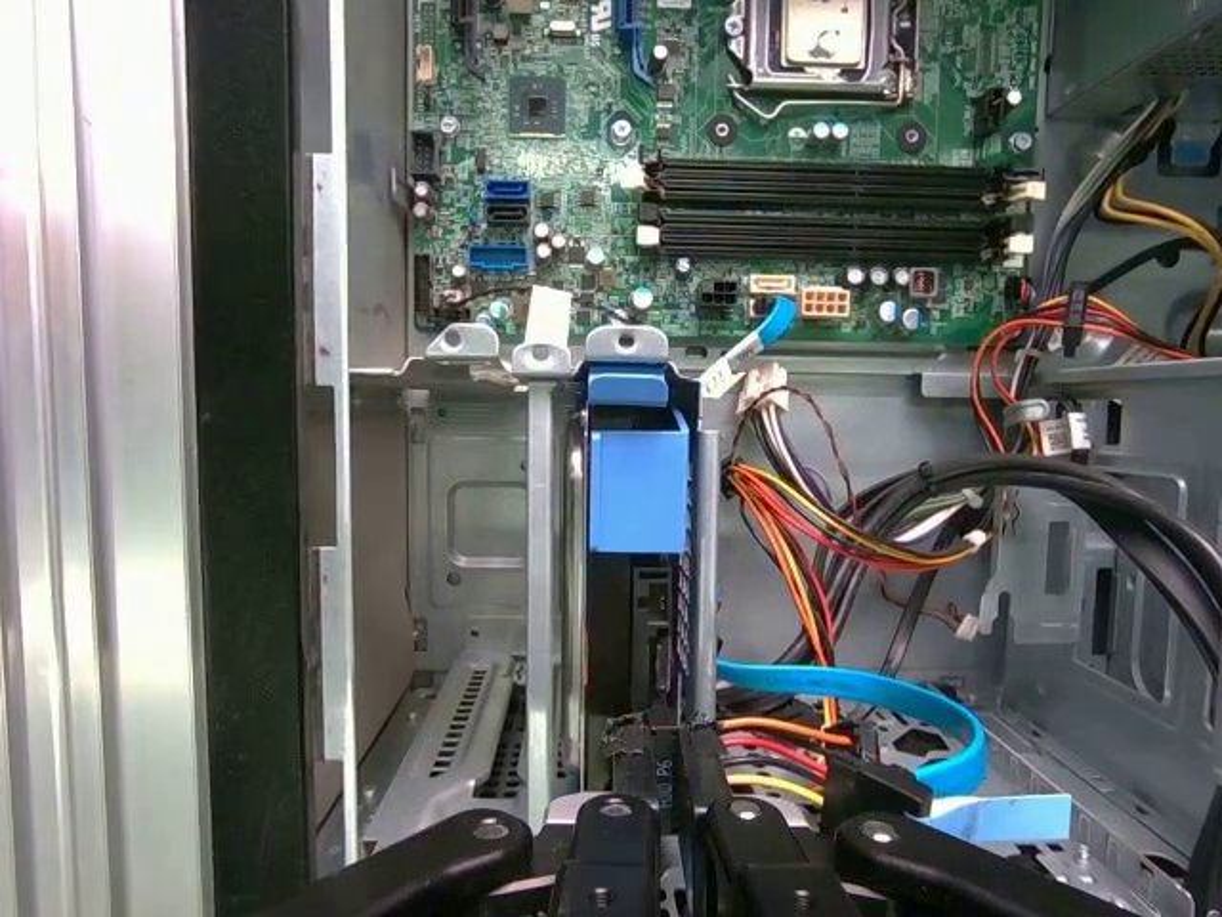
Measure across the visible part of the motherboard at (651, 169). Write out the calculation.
True span ≈ 23.9 cm
Edges: (409, 167), (1034, 174)
Span in the image = √((1034 - 409)² + (174 - 167)²) = 625 px
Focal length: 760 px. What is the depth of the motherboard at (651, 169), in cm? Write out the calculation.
Distance from the camera = focal length · true span / span in the image = 760 · 23.9 / 625 = 29.1 cm
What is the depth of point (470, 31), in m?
0.28
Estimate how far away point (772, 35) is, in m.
0.29
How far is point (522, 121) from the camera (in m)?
0.29
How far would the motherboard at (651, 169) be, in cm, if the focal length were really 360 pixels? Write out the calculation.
Distance from the camera = focal length · true span / span in the image = 360 · 23.9 / 625 = 13.8 cm
